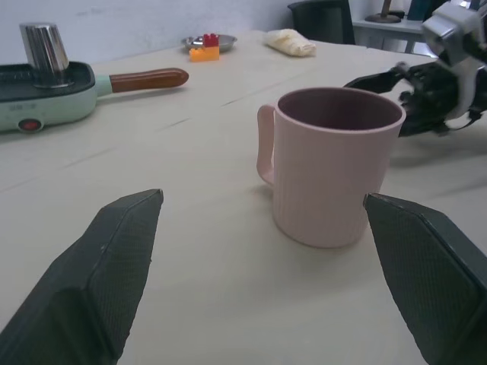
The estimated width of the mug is 9.9 cm.
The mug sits 18.1 cm from the camera.
